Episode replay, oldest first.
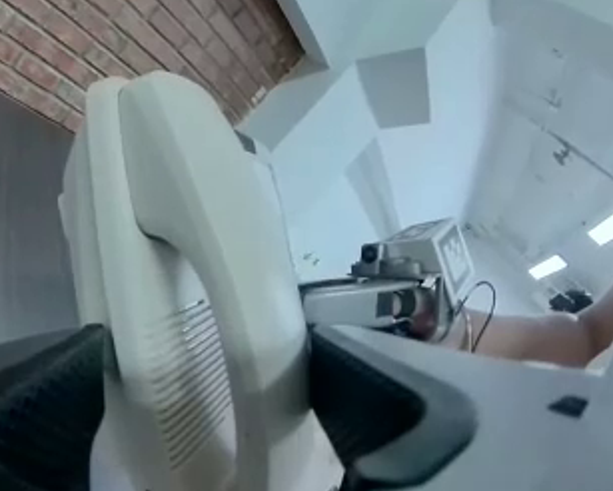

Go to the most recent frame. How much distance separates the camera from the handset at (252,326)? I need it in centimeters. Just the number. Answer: 7.6
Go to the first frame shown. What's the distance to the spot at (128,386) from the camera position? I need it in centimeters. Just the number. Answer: 7.4
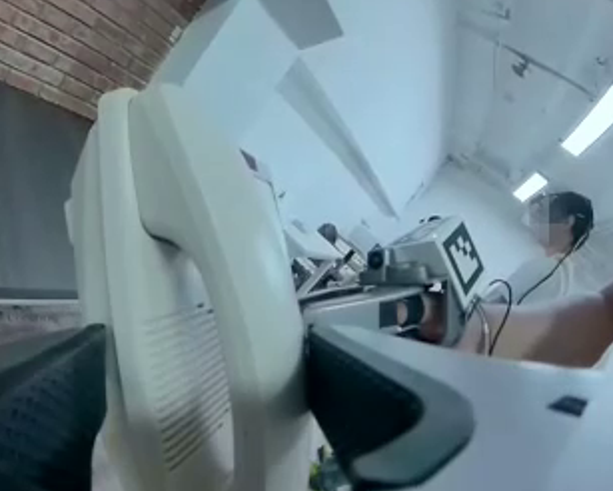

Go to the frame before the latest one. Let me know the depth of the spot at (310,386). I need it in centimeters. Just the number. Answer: 9.4
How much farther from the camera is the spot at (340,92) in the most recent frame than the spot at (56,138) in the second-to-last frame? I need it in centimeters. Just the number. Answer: 114.0
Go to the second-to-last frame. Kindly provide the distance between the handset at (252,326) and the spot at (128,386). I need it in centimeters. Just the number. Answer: 4.1
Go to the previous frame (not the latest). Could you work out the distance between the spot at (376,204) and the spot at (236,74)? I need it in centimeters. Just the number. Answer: 167.0
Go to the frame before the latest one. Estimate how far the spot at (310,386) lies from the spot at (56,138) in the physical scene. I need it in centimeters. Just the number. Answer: 72.5
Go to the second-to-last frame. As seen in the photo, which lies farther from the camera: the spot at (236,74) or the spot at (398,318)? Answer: spot at (236,74)
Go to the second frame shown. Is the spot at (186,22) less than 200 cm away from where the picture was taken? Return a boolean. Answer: true
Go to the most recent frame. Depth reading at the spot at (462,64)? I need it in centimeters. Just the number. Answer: 293.6
